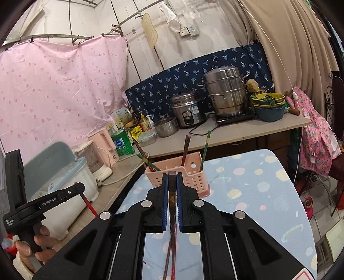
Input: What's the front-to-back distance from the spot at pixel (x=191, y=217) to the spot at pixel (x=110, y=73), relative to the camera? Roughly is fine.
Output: Roughly 95 centimeters farther from the camera.
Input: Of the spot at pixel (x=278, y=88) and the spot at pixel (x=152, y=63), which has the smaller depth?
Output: The spot at pixel (x=278, y=88), by the look of it.
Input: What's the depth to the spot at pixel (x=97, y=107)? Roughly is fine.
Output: Approximately 95 centimeters.
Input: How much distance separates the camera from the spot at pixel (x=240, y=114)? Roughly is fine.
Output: That's 79 centimeters.
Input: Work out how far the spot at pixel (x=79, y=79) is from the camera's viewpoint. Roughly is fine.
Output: Somewhere near 77 centimeters.
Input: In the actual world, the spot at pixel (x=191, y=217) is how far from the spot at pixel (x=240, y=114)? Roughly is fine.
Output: Approximately 88 centimeters.
